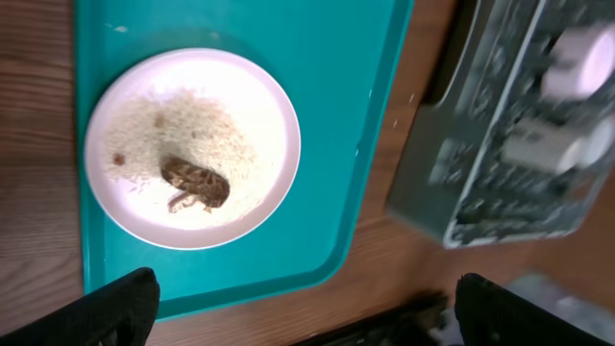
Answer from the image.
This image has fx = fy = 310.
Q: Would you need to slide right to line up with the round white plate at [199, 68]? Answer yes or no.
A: no
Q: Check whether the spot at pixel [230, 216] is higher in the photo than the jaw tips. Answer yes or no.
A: Yes.
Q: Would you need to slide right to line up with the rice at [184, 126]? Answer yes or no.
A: no
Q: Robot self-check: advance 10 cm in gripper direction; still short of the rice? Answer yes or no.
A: yes
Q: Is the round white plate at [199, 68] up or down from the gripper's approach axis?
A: Shift up.
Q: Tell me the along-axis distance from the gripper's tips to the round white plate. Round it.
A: Estimated 20 cm.
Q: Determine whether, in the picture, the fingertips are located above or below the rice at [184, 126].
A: In the picture, the fingertips are below the rice at [184, 126].
